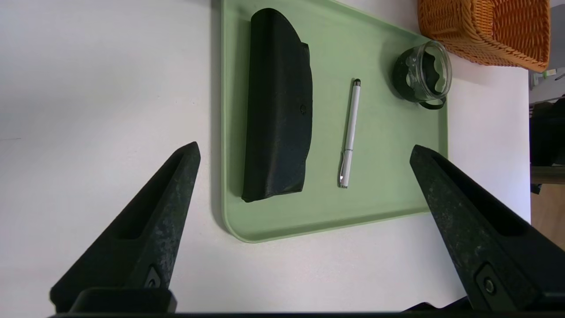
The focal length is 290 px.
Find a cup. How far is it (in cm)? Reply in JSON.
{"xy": [423, 73], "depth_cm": 39.1}
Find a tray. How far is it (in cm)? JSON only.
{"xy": [331, 212], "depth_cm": 33.8}
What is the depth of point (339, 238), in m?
0.35
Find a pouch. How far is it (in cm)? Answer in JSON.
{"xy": [278, 110], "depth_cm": 25.5}
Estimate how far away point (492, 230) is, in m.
0.08
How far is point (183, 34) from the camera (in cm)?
25.3
